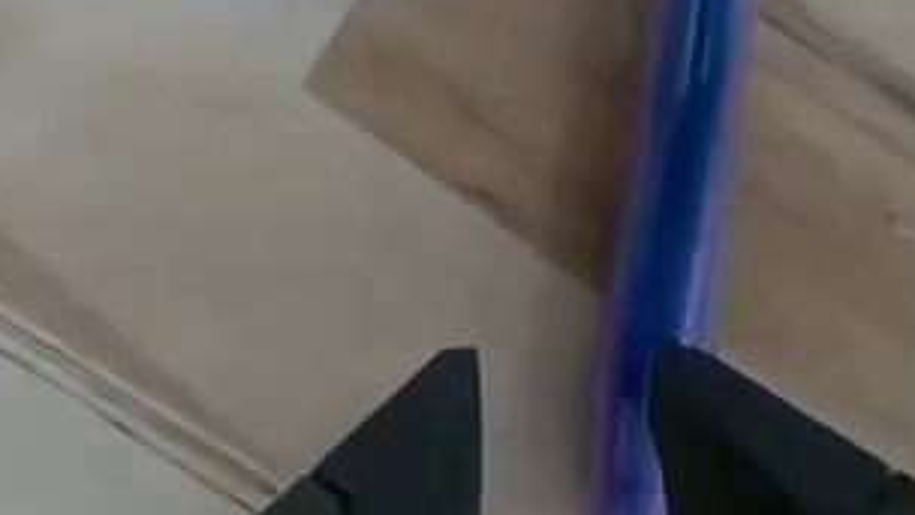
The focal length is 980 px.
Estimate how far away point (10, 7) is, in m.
0.101
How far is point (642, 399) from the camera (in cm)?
11.0
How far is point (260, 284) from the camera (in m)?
0.111
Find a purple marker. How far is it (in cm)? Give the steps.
Pixel: (666, 236)
Opposite edges: (623, 218), (721, 233)
Apparent size = √((721 − 623)² + (233 − 218)²) = 99 px
Real size ≈ 1.1 cm
Depth = focal length × real size / apparent size = 980 × 1.1 / 99 = 10.9 cm
